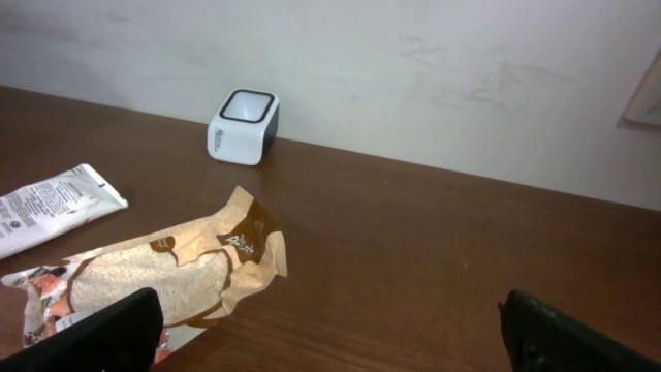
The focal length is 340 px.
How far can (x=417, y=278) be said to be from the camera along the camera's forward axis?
356mm

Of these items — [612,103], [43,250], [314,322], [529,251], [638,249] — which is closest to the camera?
[314,322]

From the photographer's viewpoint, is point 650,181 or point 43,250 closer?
point 43,250

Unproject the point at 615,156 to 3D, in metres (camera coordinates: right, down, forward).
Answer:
(0.477, -0.047, 0.550)

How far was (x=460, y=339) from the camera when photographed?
0.295 meters

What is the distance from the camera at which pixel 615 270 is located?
40.9cm

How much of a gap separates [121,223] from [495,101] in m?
0.569

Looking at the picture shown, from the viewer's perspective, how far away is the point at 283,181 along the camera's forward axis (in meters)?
0.505

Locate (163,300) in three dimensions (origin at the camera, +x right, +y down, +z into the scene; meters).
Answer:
(-0.134, 0.095, 0.273)

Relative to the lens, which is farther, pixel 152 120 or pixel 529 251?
pixel 152 120

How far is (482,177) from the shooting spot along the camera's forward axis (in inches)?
23.79

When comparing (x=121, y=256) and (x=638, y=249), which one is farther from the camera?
(x=638, y=249)

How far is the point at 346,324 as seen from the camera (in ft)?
0.964

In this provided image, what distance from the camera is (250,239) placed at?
35.0 cm

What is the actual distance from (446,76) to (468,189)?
7.43 inches

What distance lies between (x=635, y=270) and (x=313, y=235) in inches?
15.99

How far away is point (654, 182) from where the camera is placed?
21.91 inches

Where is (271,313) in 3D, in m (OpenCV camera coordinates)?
(-0.050, 0.114, 0.296)

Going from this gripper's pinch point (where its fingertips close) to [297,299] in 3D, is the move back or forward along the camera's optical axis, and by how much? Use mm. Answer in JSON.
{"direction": "forward", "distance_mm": 219}

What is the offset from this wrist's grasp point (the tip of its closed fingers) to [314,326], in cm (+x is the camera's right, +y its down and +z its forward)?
(-1.1, 8.7, 19.4)

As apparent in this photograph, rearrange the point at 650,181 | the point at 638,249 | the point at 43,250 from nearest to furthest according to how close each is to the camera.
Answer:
the point at 43,250 < the point at 638,249 < the point at 650,181

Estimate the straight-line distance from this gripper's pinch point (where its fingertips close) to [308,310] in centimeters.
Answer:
22.3

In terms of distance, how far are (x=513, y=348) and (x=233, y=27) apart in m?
0.625

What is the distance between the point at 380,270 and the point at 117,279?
0.823ft

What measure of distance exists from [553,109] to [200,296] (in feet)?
1.900

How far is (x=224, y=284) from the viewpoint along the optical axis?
0.969 feet

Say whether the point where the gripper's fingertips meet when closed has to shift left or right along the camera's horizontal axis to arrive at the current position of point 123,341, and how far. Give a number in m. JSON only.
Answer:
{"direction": "left", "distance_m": 0.049}
